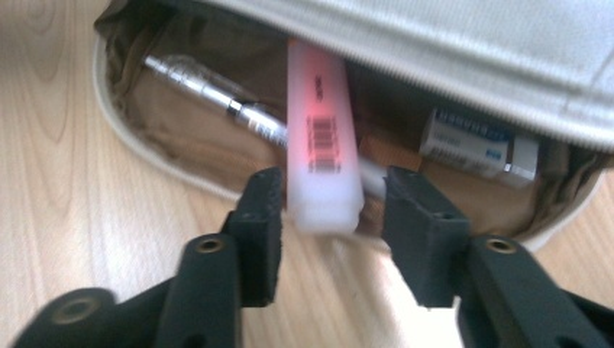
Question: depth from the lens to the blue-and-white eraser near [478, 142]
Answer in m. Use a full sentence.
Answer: From where the picture was taken, the blue-and-white eraser near [478, 142] is about 0.13 meters away.

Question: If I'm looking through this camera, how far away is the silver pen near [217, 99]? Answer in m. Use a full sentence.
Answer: The range from the camera to the silver pen near [217, 99] is 0.16 meters.

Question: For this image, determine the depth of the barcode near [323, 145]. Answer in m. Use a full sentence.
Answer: The camera's distance to the barcode near [323, 145] comes out to 0.10 meters.

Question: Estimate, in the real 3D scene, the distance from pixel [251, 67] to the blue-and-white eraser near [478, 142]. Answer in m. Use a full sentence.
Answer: The distance from pixel [251, 67] to the blue-and-white eraser near [478, 142] is 0.11 meters.

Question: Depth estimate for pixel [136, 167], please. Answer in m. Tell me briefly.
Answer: Measured from the camera, pixel [136, 167] is 0.15 meters away.

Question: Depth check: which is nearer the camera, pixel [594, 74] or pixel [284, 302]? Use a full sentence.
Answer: Of pixel [594, 74] and pixel [284, 302], the one in front from the camera's view is pixel [594, 74].

